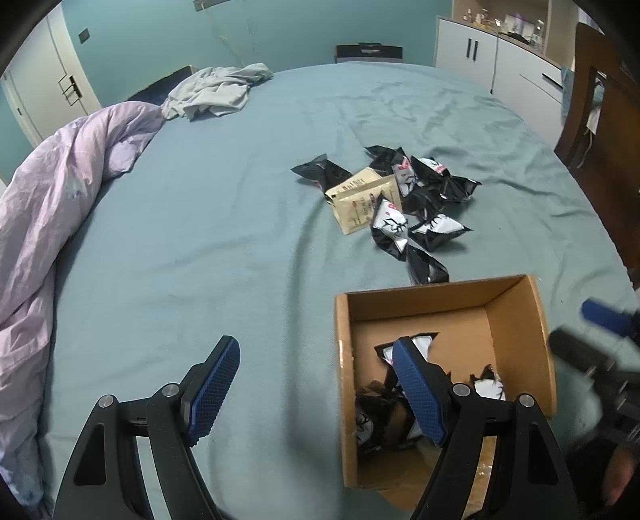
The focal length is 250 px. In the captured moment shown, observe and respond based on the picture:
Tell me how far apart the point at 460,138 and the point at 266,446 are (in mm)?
547

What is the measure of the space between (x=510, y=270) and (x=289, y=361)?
279mm

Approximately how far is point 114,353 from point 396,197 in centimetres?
40.1

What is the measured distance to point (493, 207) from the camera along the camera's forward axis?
0.950 feet

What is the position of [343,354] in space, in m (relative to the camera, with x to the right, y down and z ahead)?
(0.014, 0.057, 0.142)

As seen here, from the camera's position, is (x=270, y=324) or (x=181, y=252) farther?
(x=181, y=252)

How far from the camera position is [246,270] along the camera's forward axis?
26.5 cm

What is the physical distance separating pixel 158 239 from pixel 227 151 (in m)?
0.202

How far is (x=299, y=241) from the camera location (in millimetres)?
278

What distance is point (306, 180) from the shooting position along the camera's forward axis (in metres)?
0.330

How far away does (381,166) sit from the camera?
12.05 inches

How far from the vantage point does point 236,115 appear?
1.580ft

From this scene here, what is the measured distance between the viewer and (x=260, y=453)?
0.169 m

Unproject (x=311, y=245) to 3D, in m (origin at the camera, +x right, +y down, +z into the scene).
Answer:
(-0.009, -0.016, 0.275)

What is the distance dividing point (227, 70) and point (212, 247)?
65.4 centimetres

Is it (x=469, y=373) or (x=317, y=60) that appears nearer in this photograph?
(x=469, y=373)

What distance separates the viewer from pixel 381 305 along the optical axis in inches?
7.41

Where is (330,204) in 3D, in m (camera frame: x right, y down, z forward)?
(0.013, -0.069, 0.304)

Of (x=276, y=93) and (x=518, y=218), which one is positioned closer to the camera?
(x=518, y=218)

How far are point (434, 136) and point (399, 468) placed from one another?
48.2cm

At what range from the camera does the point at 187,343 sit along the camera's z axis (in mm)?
226

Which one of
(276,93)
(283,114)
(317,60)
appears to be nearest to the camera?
(283,114)

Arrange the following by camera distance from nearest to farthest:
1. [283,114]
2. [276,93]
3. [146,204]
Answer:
[146,204]
[283,114]
[276,93]
